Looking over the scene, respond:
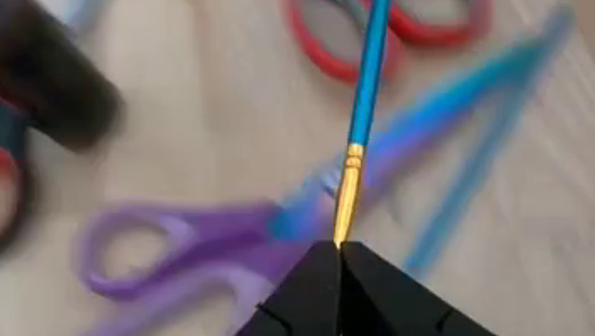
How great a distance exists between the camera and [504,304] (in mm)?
165

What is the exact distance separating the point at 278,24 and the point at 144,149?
75 mm

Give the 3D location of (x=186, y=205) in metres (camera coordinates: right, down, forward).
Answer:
(-0.041, 0.014, 0.199)

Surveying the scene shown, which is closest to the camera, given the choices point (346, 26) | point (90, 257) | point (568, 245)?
point (568, 245)

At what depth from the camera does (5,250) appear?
205 mm

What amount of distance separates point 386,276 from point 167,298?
11.1 centimetres

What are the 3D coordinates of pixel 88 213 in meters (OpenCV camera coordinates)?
(-0.081, 0.018, 0.206)

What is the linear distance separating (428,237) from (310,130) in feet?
0.189

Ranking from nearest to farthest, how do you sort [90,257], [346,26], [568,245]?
[568,245] → [90,257] → [346,26]

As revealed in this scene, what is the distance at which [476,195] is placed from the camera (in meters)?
0.180

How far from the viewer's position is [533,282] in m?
0.166

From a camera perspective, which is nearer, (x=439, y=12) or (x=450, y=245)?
(x=450, y=245)

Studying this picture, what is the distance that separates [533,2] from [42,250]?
0.682 feet

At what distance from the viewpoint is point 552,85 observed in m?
0.191

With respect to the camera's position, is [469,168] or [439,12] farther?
[439,12]

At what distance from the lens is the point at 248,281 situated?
6.97 inches

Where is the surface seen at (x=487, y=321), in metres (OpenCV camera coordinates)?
(0.057, 0.046, 0.164)

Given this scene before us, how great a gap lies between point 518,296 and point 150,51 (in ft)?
0.562

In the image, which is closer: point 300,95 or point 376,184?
point 376,184

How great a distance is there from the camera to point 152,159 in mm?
210

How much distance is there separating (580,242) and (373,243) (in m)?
0.063

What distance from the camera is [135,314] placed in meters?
0.179

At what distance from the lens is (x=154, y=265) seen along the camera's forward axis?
184 mm
